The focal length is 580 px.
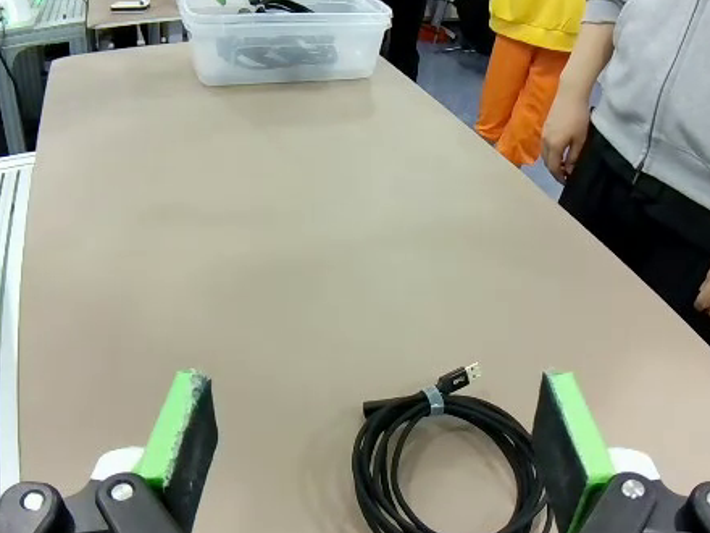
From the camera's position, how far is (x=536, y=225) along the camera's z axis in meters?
0.638

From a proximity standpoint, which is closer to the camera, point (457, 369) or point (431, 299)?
point (457, 369)

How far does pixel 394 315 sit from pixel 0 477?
1.380 feet

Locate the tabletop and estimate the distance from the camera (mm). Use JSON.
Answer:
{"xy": [239, 209], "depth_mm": 608}

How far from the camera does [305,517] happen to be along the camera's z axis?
350 mm

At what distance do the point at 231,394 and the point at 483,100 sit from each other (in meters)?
1.822

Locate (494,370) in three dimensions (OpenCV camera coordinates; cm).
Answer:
(11.4, 8.6, 46.3)

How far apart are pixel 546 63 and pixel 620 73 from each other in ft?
3.760

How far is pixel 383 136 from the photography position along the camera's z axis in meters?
0.774

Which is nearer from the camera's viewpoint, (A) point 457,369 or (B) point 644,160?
(A) point 457,369

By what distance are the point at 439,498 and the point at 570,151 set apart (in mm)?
643

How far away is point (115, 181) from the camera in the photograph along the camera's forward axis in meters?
0.631

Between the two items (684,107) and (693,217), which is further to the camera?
(693,217)

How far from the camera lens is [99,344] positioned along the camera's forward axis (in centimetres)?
44.2

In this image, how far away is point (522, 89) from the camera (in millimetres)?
1884

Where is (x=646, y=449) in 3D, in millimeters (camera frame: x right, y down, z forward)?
(228, 146, 405)

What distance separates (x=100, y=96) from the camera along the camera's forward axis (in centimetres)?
81.1

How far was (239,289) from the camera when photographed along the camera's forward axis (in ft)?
1.677
